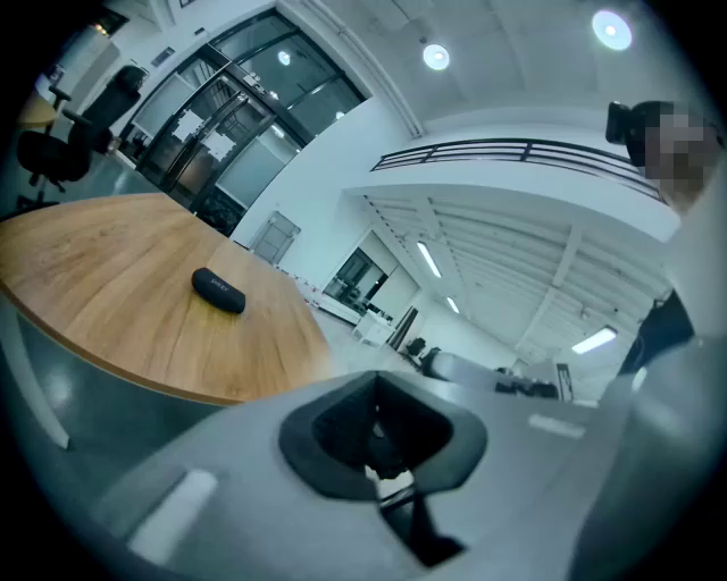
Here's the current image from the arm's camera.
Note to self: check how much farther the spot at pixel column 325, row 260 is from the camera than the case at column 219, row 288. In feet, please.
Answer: around 11 feet
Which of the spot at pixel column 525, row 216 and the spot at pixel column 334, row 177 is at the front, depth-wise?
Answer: the spot at pixel column 525, row 216
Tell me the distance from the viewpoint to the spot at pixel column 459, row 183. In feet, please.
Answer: around 5 feet
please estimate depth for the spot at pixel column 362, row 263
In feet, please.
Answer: around 15 feet
